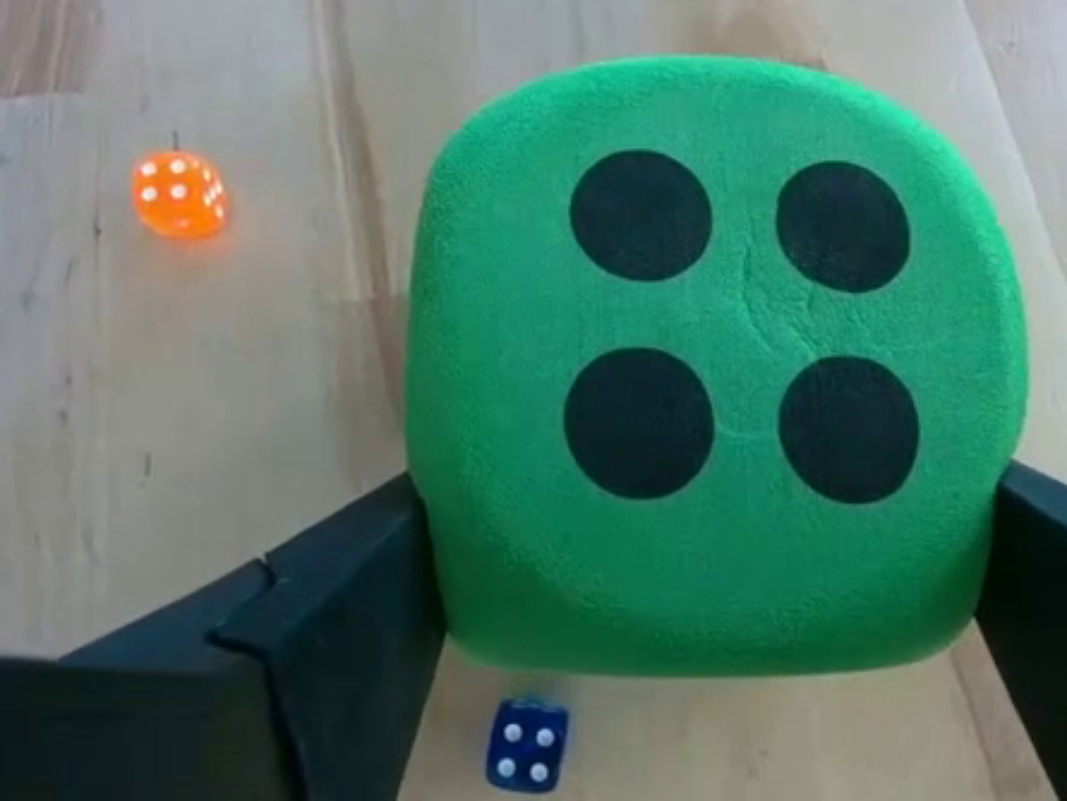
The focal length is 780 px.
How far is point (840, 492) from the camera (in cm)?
8.9
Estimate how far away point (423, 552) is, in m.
0.087
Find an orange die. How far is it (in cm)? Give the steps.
Position in the image: (181, 197)
Edges: (181, 152), (181, 236)
Apparent size = 236 - 152 = 84 px
Real size ~ 1.8 cm
Distance = focal length * real size / apparent size = 780 * 1.8 / 84 = 16.7 cm
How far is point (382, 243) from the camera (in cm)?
17.9
